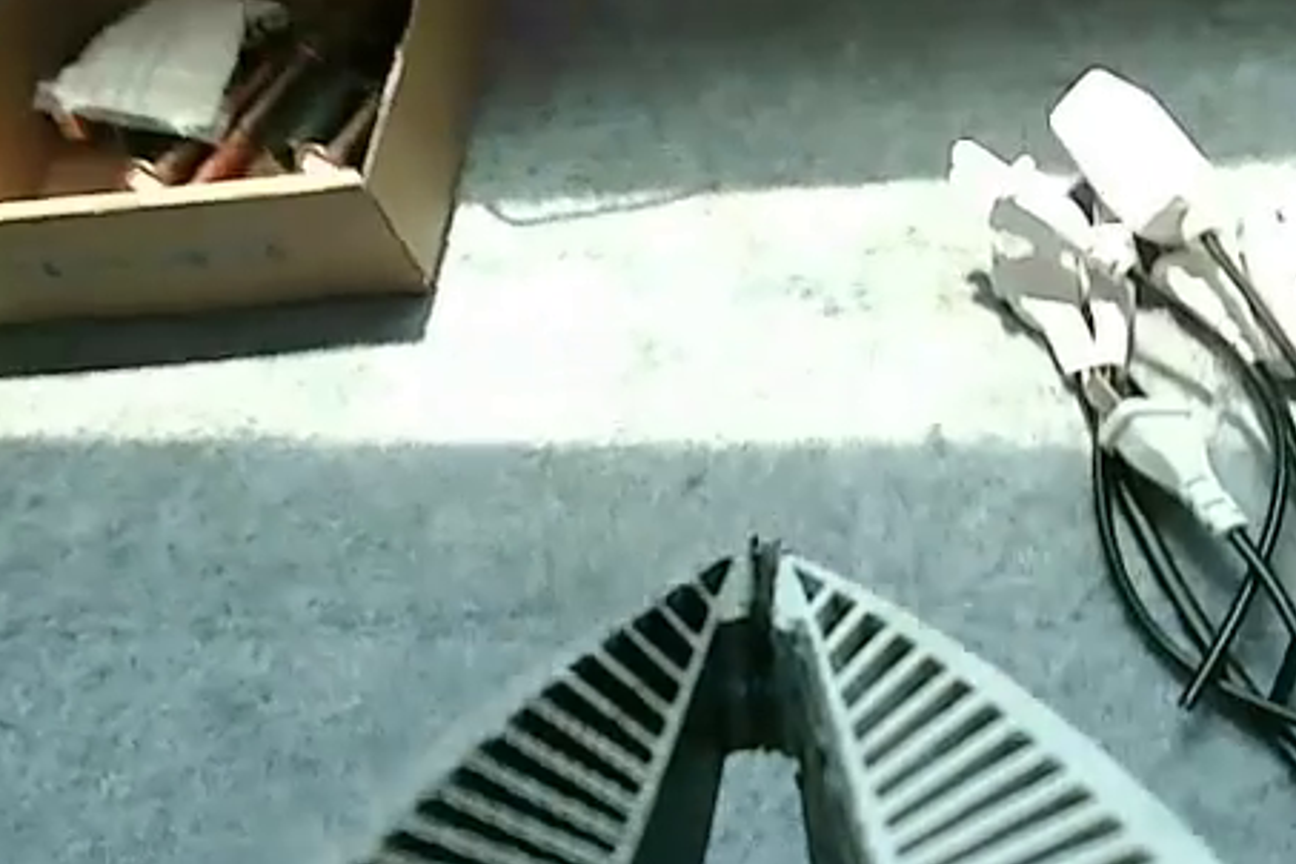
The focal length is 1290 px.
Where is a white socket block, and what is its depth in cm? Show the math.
Pixel: (1128, 147)
Edges: (1068, 90), (1189, 211)
Size in the image = √((1189 − 1068)² + (211 − 90)²) = 171 px
Real size ≈ 4.3 cm
Distance from the camera = focal length × real size / size in the image = 1290 × 4.3 / 171 = 32.4 cm
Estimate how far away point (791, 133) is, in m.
0.361
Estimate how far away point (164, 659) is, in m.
0.305
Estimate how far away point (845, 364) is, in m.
0.320
